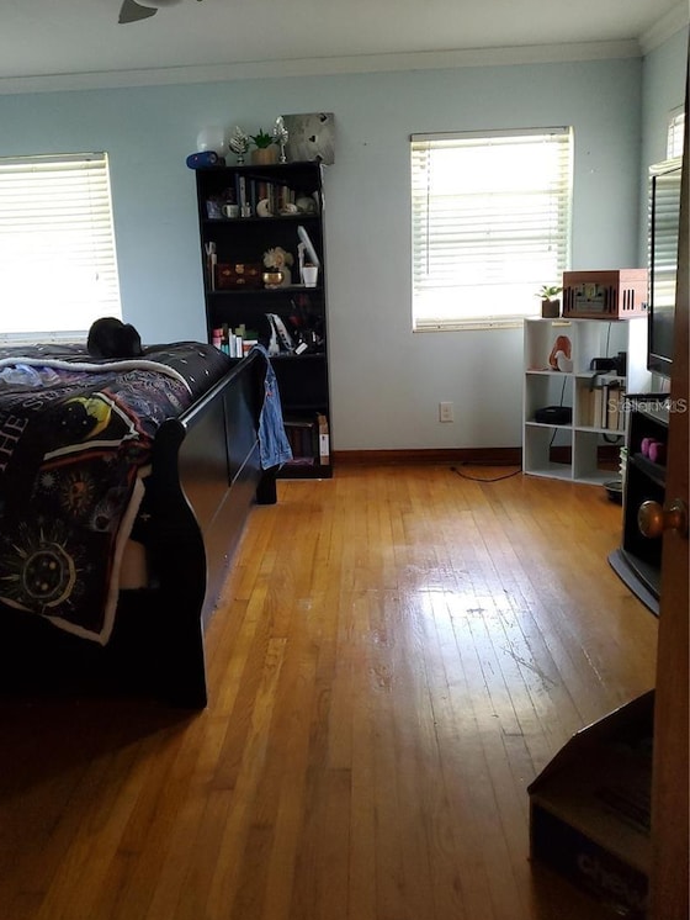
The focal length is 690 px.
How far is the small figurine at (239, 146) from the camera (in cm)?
392.2
